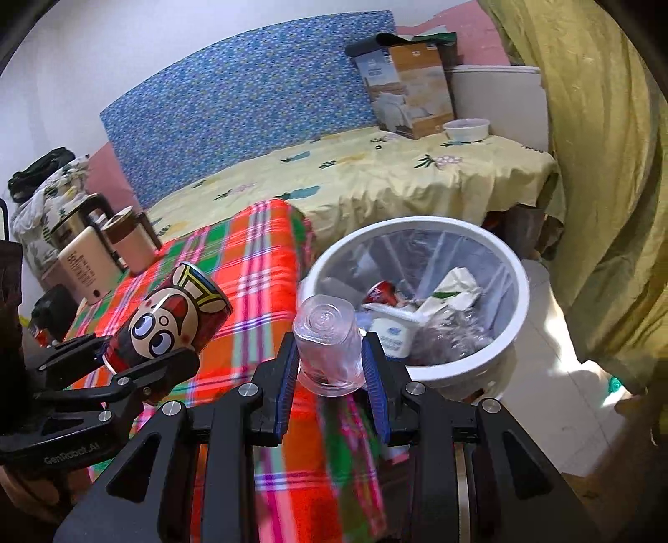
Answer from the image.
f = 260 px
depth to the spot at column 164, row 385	10 cm
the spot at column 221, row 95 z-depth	111 cm
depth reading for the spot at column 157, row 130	112 cm
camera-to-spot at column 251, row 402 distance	7 cm
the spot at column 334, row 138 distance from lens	131 cm
